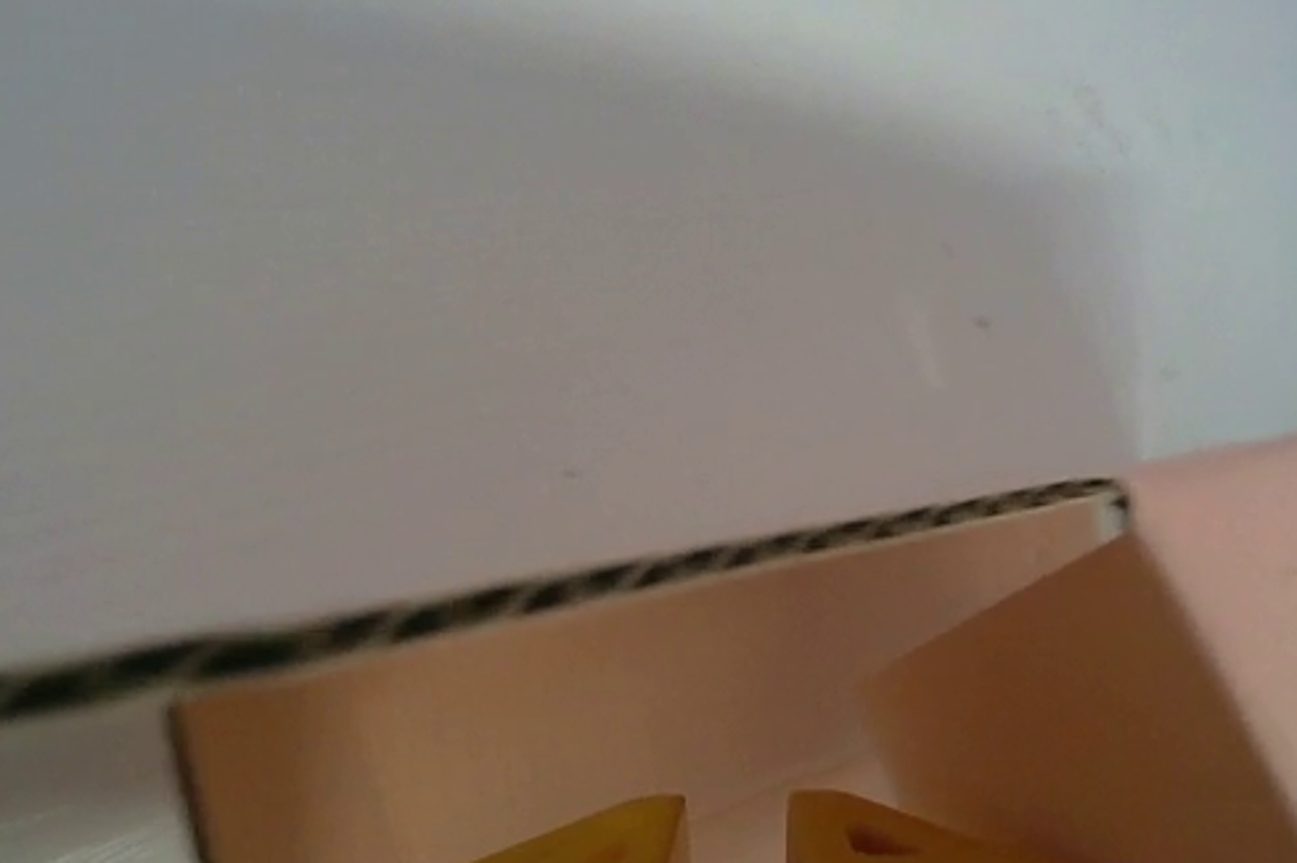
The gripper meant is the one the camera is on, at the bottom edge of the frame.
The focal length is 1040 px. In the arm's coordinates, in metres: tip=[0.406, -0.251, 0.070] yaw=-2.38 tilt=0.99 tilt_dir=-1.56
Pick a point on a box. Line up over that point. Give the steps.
Box: at (1218, 686)
Where the gripper would land: (740, 848)
Offset right in the image ~ -0.007 m, ignoring height (the point only appears right of the landing spot because of the viewpoint)
Offset up in the image ~ 0.015 m
Image right, in the arm's axes = (cos(yaw), sin(yaw)) = (cos(-2.38), sin(-2.38)) = (-0.724, -0.690)
Image up, in the arm's axes = (-sin(yaw), cos(yaw)) = (0.690, -0.724)
Move = offset right * image right + offset up * image up = -0.007 * (-0.724, -0.690) + 0.015 * (0.690, -0.724) = (0.015, -0.006) m
New position = tip + move = (0.406, -0.251) + (0.015, -0.006) = (0.421, -0.257) m
Length of the move = sqrt(0.015**2 + (-0.006)**2) = 0.016 m
Lined up already (within 0.02 m)? 0.016 < 0.02, so yes
